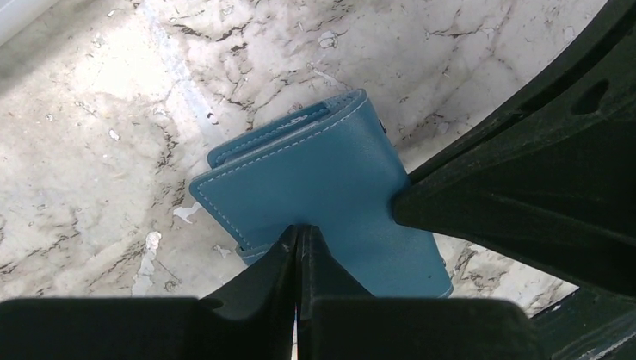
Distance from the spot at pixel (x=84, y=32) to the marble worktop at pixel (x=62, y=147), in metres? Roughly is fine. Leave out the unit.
0.05
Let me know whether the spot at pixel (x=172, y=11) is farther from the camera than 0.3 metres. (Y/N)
N
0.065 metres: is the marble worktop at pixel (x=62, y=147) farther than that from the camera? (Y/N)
Y
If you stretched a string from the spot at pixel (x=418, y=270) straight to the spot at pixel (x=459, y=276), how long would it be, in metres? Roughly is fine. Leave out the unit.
0.07
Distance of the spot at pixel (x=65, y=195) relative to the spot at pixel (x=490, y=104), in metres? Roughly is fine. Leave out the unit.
0.21
